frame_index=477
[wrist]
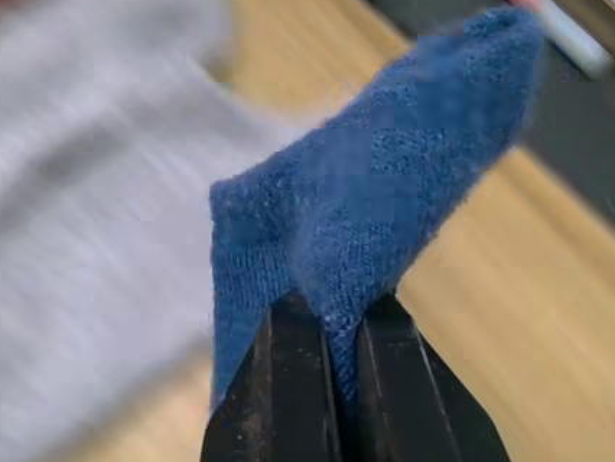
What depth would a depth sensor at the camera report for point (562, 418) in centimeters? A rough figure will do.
21

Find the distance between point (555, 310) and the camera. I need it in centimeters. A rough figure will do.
22

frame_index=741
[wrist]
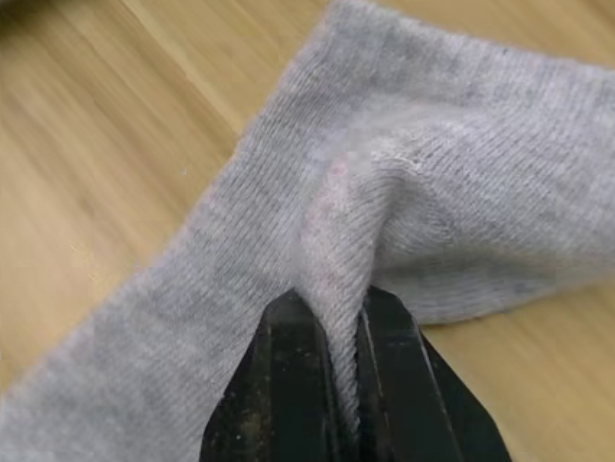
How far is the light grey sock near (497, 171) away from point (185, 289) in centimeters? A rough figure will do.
6

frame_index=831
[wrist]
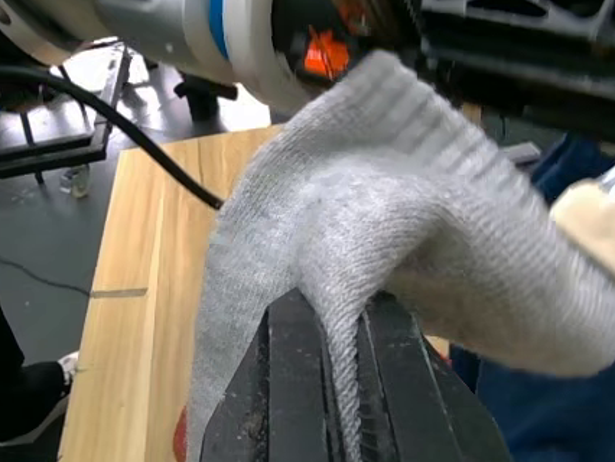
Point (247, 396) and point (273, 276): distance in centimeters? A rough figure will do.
3

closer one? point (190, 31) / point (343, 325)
point (343, 325)

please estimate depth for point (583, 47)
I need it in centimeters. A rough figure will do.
10

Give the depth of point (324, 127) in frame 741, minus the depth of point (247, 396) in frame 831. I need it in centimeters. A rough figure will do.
4

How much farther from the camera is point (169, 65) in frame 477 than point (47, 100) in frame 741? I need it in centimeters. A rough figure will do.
10

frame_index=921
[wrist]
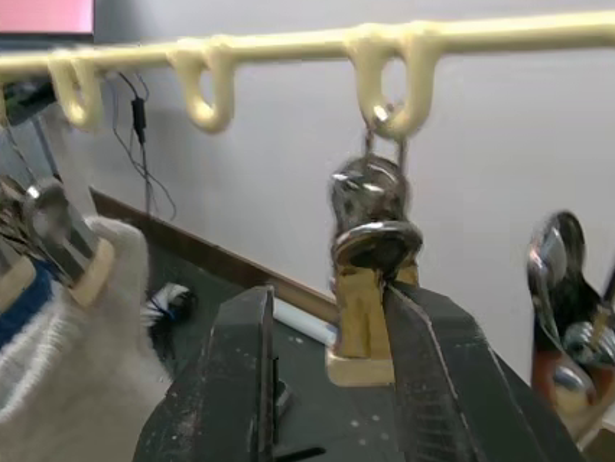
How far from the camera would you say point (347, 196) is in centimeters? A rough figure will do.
11

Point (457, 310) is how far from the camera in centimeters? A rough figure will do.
9

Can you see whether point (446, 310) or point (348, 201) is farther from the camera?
point (348, 201)

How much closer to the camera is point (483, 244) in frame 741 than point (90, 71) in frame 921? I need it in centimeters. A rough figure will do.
2

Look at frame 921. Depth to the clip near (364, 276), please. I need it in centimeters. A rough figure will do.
11

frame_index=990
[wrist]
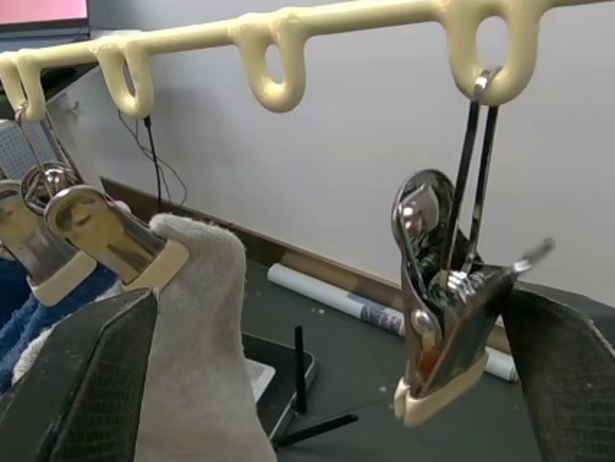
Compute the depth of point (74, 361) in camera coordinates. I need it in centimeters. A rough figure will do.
7

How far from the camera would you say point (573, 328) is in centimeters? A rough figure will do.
8

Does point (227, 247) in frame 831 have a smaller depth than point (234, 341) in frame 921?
No

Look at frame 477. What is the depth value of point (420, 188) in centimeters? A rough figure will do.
8

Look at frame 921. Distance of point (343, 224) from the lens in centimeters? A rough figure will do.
11

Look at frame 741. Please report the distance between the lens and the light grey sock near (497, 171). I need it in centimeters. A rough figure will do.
9

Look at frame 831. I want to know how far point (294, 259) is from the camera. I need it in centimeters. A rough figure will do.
9

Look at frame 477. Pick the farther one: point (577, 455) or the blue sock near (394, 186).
point (577, 455)

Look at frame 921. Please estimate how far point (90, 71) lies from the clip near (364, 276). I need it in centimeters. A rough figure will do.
7

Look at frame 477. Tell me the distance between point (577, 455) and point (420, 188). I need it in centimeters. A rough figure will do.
17

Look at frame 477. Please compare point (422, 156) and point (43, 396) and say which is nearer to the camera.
point (422, 156)

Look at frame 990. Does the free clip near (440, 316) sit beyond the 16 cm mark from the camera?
No

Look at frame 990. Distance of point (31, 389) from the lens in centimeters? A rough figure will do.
7

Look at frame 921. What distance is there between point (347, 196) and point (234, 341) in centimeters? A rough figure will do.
4

